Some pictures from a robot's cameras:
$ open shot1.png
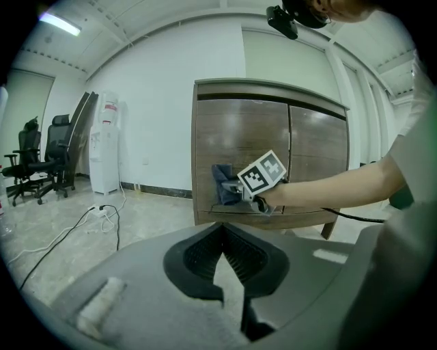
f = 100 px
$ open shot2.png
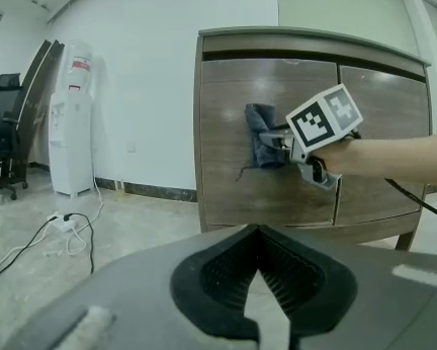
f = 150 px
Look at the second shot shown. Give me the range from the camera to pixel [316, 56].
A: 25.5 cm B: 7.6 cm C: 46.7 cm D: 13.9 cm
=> A
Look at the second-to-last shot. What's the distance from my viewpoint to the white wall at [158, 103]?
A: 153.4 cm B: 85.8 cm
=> B
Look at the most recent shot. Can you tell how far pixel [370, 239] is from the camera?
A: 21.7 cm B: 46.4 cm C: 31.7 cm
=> C
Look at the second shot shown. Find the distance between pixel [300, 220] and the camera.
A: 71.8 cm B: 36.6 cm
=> B
